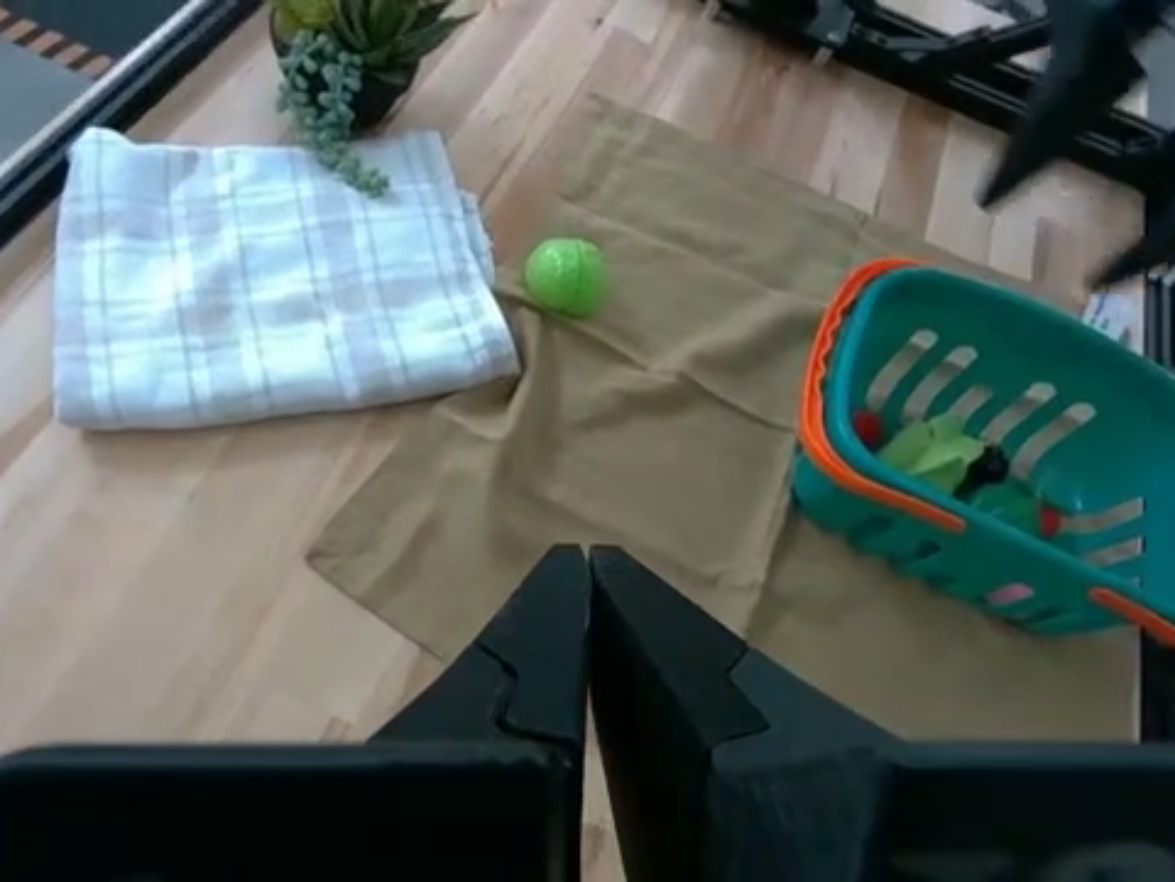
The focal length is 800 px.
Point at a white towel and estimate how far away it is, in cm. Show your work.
Pixel: (268, 295)
Endpoints: (57, 279), (490, 279)
Size in pixels = 490 - 57 = 433 px
Actual size: about 24.5 cm
Depth = focal length * actual size / size in pixels = 800 * 24.5 / 433 = 45.3 cm
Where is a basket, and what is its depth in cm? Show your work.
Pixel: (938, 344)
Endpoints: (973, 603), (1091, 328)
Size in pixels = sqrt((1091 - 973)^2 + (603 - 328)^2) = 299 px
Actual size: about 17.1 cm
Depth = focal length * actual size / size in pixels = 800 * 17.1 / 299 = 45.8 cm
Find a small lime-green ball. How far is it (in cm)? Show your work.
Pixel: (566, 270)
Endpoints: (525, 278), (605, 278)
Size in pixels = 605 - 525 = 80 px
Actual size: about 5.1 cm
Depth = focal length * actual size / size in pixels = 800 * 5.1 / 80 = 51.0 cm
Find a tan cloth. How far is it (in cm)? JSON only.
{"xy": [627, 452], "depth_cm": 47.9}
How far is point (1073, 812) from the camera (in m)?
0.036
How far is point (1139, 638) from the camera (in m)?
0.481
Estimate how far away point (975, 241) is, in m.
0.628
